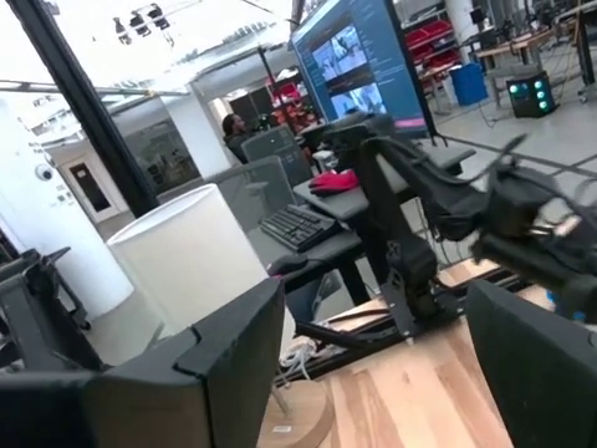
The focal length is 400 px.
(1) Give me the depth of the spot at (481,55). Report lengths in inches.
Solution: approximately 208.8 in
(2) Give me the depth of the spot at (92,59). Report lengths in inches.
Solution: approximately 190.6 in
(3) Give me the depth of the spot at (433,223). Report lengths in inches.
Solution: approximately 21.5 in
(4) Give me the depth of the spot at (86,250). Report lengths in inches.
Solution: approximately 162.9 in
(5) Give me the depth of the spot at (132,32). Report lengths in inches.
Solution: approximately 188.9 in
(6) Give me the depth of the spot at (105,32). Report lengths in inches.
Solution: approximately 187.7 in
